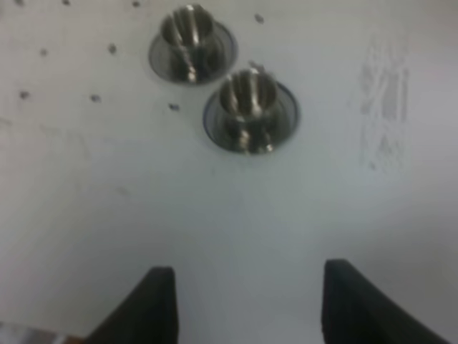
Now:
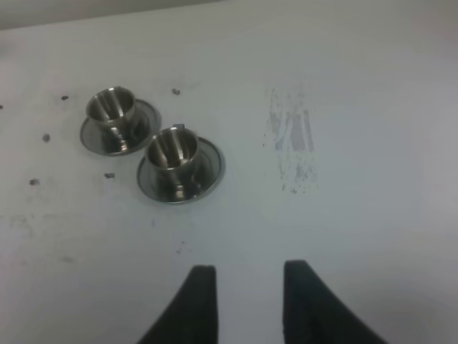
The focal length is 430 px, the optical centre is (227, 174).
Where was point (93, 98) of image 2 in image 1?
[168, 16]
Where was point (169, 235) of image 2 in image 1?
[228, 188]
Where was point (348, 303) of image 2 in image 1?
[409, 306]
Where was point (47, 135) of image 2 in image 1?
[113, 46]
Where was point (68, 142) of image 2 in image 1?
[134, 58]
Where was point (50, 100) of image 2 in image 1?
[120, 4]
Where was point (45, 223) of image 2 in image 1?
[102, 147]
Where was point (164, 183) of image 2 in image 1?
[230, 127]
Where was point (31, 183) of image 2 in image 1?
[92, 98]
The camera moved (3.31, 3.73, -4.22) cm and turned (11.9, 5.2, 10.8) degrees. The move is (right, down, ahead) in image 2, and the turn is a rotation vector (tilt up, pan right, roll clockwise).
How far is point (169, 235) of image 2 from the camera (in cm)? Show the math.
In image 1: (228, 188)
Lens distortion: small
Without the rotation = (228, 188) rotated by (-11.9, -5.2, -10.8) degrees = (200, 282)
Parallax in y = 282 - 235 = 47 px
Pixels from centre = 282 - 174 = 108 px
Depth = (focal length × move down - pixels from centre × move ahead) / parallax = (430 × 3.73 - 108 × (-4.22)) / 47 = (1603.9 - (-455.76)) / 47 = 2059.66 / 47 = 43.8 cm
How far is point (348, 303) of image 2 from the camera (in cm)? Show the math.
In image 1: (409, 306)
Lens distortion: small
Without the rotation = (409, 306) rotated by (-11.9, -5.2, -10.8) degrees = (408, 368)
Parallax in y = 368 - 303 = 65 px
Pixels from centre = 368 - 174 = 194 px
Depth = (focal length × move down - pixels from centre × move ahead) / parallax = (430 × 3.73 - 194 × (-4.22)) / 65 = (1603.9 - (-818.68)) / 65 = 2422.58 / 65 = 37.3 cm
